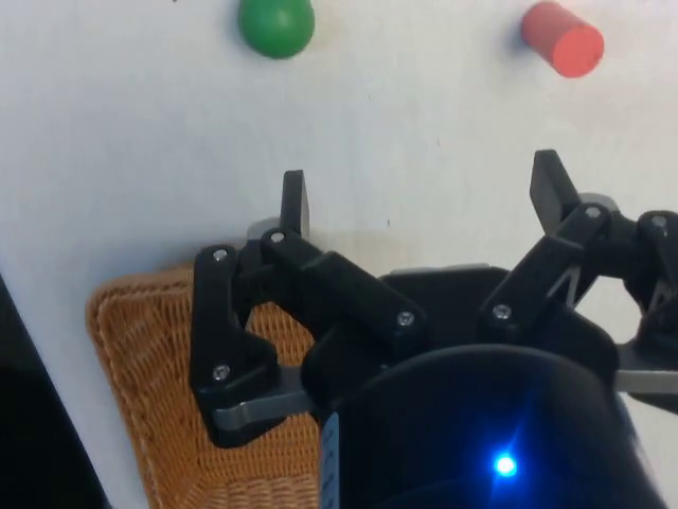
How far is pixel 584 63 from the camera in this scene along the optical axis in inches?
13.98

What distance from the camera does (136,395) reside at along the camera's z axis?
0.484 m

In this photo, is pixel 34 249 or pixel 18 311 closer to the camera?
pixel 34 249

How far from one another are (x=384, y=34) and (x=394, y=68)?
0.073 feet

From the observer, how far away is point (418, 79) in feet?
1.364

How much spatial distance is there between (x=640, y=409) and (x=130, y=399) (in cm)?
45.2

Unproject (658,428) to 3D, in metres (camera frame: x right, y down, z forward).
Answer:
(0.303, 0.155, 0.621)

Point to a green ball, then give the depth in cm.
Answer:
[277, 24], 35.5 cm

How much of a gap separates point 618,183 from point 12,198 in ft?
1.402

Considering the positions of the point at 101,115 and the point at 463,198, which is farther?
the point at 463,198

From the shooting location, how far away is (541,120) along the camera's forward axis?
17.16 inches

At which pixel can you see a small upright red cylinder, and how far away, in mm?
(563, 39), 349 mm

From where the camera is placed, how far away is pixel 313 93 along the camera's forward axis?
1.370 ft

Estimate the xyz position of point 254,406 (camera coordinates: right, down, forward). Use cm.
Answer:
(-1.9, 3.1, 14.2)

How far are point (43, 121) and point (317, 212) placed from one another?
0.189 m

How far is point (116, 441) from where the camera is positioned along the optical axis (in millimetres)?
592

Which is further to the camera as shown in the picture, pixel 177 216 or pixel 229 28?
pixel 177 216

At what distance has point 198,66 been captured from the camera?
0.404 meters

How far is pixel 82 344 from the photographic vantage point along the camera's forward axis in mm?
526

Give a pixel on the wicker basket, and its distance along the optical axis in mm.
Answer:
(139, 393), 487 mm
